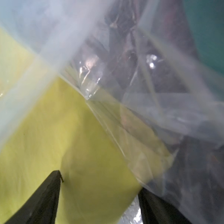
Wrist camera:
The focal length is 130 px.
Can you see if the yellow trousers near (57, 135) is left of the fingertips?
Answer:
Yes
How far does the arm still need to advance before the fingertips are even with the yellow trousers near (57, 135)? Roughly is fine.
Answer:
Along the gripper's pointing direction, the yellow trousers near (57, 135) lies ahead of the fingertips by 2 centimetres.
